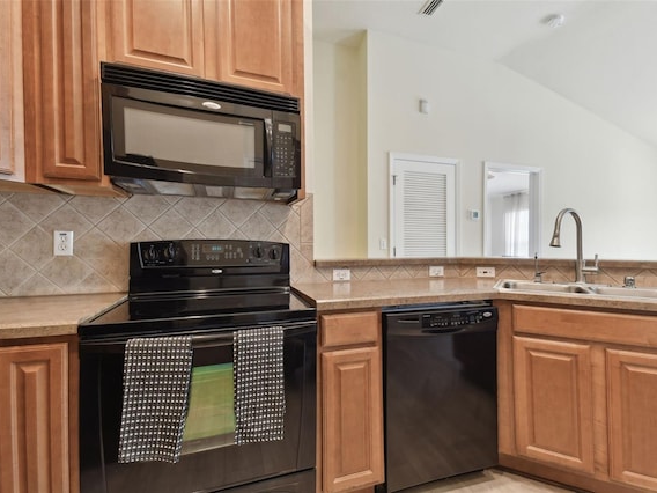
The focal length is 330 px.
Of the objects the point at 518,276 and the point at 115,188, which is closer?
the point at 115,188

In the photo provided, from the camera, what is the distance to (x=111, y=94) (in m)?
1.28

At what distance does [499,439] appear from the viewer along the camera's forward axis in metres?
1.56

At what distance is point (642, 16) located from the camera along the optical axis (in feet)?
9.69

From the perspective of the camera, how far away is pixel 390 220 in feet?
11.1

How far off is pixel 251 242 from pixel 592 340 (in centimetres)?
163

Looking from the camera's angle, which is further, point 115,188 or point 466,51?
point 466,51

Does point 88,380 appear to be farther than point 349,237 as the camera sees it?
No

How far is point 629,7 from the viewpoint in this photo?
2878 mm

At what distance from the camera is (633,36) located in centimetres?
319

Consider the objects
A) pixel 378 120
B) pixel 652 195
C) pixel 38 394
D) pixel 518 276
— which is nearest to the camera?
pixel 38 394

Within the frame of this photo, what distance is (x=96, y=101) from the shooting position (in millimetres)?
1325

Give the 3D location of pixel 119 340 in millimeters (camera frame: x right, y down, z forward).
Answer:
(-655, 297, 1074)

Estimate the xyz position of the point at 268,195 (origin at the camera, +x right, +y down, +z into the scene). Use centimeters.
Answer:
(-30, -26, 171)

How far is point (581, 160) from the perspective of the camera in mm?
4312

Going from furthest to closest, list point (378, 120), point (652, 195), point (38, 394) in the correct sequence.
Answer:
point (652, 195) → point (378, 120) → point (38, 394)

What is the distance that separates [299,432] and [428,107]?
11.1ft

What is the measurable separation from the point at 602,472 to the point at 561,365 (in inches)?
17.8

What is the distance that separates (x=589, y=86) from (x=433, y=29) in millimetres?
2352

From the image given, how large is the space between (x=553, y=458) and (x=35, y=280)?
8.11ft

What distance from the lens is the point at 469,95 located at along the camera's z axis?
12.2 ft

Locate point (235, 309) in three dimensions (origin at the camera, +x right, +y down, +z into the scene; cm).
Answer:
(-35, 24, 126)

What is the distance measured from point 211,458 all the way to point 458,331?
1.11 metres
